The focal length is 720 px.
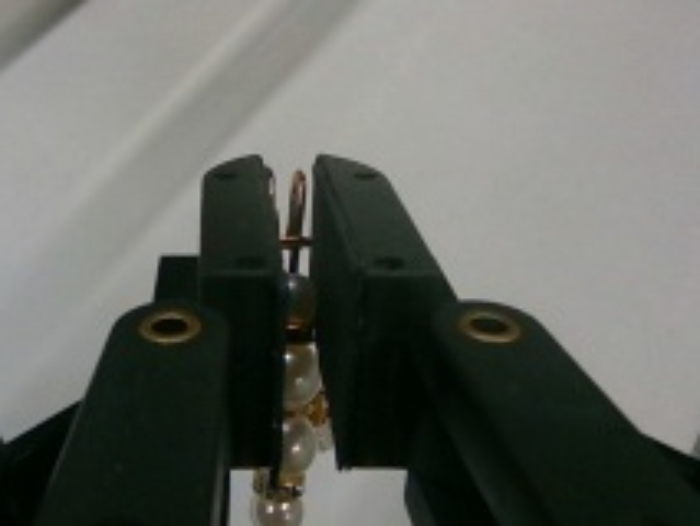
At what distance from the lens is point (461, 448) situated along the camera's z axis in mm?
72

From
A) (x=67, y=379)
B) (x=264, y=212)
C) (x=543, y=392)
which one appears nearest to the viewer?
(x=543, y=392)

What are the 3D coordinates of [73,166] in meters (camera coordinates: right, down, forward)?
(-0.082, -0.029, 0.201)

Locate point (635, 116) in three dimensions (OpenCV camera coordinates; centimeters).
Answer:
(9.5, -4.9, 25.6)

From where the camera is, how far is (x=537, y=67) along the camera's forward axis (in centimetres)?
25.8

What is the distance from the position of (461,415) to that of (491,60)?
0.206m

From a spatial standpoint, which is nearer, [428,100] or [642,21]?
[428,100]

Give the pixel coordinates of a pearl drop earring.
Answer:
(297, 415)

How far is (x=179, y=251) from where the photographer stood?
196mm

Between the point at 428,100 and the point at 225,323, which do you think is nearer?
the point at 225,323

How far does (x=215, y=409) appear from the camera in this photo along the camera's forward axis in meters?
0.064

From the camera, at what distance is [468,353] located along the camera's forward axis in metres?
0.075

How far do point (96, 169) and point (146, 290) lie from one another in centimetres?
4.3

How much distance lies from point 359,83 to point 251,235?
157 mm

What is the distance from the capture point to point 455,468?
0.077 m

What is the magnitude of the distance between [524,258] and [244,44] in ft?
0.371

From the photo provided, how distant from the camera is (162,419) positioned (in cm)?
6.1

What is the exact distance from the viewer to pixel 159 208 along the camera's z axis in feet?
0.660
